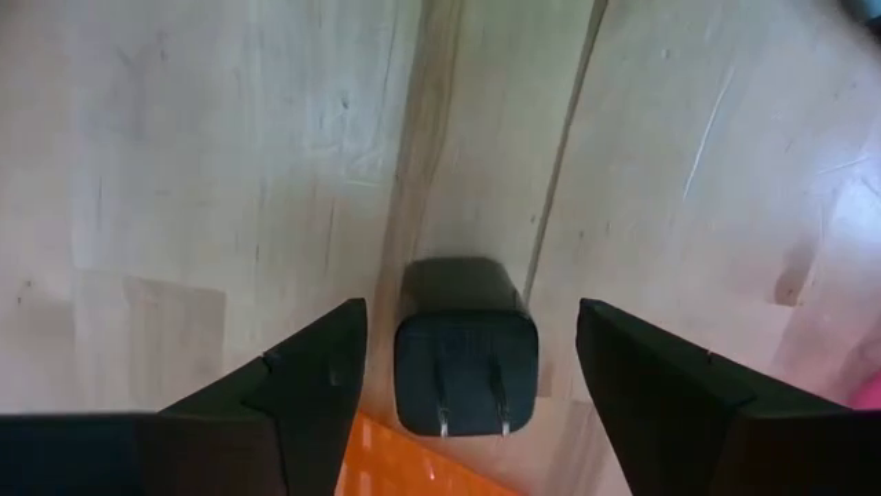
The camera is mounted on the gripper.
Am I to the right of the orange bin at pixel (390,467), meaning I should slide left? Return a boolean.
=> true
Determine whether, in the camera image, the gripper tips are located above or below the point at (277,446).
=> above
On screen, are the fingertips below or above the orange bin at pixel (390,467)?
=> above
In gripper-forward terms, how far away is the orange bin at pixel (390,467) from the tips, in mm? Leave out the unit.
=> 8
